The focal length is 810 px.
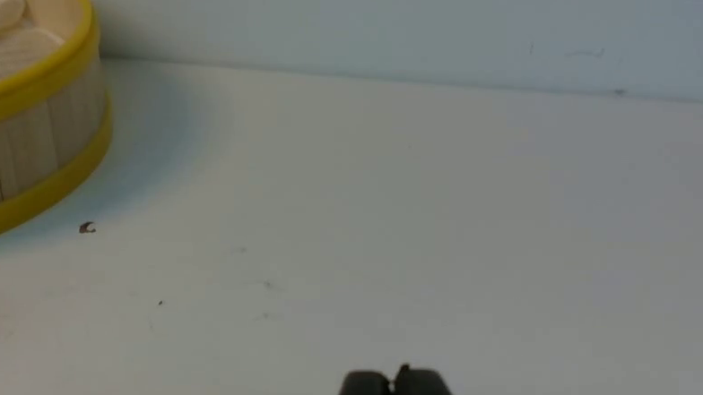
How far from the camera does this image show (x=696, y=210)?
16.63 inches

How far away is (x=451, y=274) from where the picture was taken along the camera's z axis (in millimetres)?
377

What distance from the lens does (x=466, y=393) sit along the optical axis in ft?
1.026

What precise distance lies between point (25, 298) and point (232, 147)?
0.513 ft

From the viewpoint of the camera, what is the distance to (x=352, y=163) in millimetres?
463

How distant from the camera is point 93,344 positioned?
0.337 m

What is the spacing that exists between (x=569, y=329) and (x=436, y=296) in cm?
5.9

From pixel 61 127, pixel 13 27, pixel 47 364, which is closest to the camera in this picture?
pixel 47 364

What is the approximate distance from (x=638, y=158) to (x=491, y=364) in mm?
201

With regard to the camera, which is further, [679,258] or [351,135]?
[351,135]

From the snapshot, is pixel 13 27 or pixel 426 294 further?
pixel 13 27

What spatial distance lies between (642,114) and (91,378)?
1.207ft

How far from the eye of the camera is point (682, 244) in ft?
1.303

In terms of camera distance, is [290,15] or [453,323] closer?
[453,323]

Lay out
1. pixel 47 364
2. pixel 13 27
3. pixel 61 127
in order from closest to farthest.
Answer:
pixel 47 364 < pixel 61 127 < pixel 13 27

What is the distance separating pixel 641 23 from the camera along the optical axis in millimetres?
516

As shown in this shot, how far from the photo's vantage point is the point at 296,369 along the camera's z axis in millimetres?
324

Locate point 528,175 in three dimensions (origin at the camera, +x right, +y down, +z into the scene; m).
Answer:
(0.099, -0.012, 0.452)

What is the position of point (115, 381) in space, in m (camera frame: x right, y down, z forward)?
(-0.092, 0.072, 0.318)

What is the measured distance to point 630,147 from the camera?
47.9cm

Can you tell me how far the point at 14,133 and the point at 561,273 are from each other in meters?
0.262

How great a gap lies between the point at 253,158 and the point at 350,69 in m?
0.133

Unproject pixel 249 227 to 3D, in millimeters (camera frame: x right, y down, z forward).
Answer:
(-51, 15, 408)
